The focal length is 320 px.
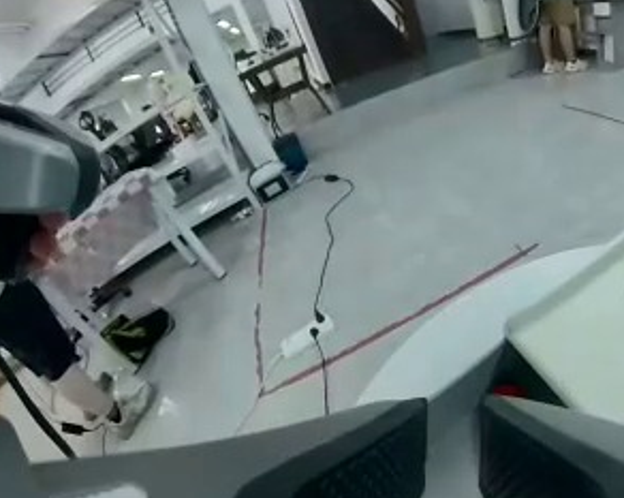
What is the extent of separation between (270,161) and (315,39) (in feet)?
9.64

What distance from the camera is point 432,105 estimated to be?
9.653 feet

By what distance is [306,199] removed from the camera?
2.50 m

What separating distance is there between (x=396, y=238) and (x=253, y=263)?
956 millimetres

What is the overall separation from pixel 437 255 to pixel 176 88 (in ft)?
7.39

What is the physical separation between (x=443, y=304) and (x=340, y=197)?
4.190 ft

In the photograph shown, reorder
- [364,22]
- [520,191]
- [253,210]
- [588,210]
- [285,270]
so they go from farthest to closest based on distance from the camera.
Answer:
[364,22]
[253,210]
[285,270]
[520,191]
[588,210]

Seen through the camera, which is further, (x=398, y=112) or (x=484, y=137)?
(x=398, y=112)

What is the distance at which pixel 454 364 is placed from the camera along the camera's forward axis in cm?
25.8

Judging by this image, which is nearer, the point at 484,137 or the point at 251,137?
the point at 484,137

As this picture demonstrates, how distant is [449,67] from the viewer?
289.8cm

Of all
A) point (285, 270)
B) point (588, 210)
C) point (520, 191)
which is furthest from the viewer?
point (285, 270)

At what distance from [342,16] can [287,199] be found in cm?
446.4

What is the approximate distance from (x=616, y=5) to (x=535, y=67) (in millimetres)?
1160

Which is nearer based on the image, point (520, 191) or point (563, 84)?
point (520, 191)

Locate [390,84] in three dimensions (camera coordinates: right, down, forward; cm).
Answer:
(72.4, -177.0, 319.6)

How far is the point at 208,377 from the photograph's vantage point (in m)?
1.56

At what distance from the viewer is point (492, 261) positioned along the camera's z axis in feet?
3.82

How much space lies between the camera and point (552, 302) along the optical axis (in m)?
0.17

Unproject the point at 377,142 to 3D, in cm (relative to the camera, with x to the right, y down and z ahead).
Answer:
(53.3, -95.3, 278.2)

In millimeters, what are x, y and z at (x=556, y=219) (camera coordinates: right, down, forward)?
(1045, -135, 1122)

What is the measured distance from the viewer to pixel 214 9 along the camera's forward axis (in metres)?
7.25

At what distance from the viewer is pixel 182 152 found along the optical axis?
275.9 cm
